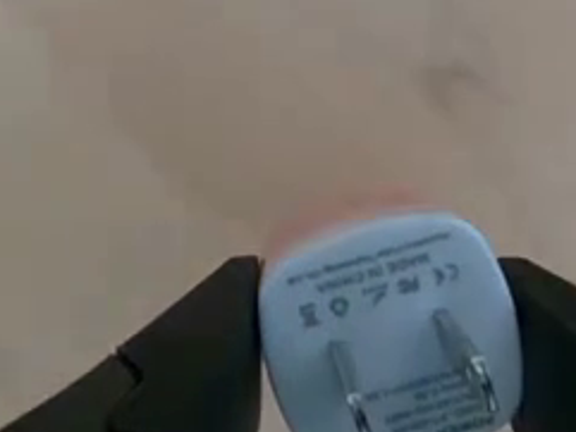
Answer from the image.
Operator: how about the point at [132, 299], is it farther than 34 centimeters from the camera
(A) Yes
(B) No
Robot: (B)
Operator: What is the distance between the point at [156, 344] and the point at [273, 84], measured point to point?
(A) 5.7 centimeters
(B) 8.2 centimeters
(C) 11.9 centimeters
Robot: (B)
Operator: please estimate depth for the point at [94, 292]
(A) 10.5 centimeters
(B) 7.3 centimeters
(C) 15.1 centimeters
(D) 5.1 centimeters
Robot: (C)
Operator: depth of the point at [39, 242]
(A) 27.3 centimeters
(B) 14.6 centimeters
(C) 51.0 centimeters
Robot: (B)
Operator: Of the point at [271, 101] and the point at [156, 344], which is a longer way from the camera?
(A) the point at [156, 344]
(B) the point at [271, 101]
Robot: (B)
